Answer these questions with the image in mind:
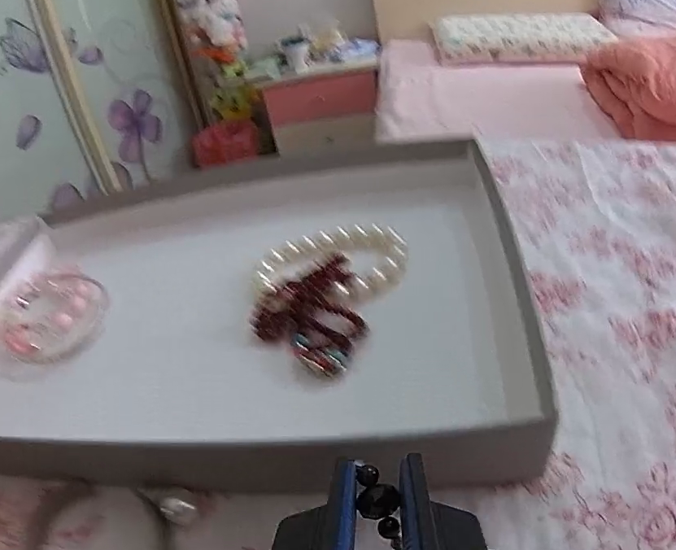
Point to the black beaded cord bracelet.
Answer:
(377, 503)

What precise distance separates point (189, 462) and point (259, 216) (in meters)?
0.192

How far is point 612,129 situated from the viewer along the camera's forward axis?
106.1 cm

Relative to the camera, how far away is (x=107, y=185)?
156.3cm

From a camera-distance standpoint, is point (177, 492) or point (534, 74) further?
point (534, 74)

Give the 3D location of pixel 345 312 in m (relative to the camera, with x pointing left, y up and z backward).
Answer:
(-0.003, -0.016, -0.218)

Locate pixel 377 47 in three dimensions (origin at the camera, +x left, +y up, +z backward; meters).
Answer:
(-0.143, 0.919, -1.871)

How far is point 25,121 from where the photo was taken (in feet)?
3.911

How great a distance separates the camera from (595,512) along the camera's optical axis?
131mm

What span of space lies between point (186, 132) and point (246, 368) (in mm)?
2158

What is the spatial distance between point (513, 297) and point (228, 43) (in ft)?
6.727

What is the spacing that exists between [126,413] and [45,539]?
6.9 centimetres

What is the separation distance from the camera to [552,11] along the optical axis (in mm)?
1745

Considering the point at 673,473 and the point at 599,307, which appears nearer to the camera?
the point at 673,473

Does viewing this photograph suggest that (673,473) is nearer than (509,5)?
Yes

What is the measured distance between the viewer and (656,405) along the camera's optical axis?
156mm

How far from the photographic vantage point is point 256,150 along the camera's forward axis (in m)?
1.986

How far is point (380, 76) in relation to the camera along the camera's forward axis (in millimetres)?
1668
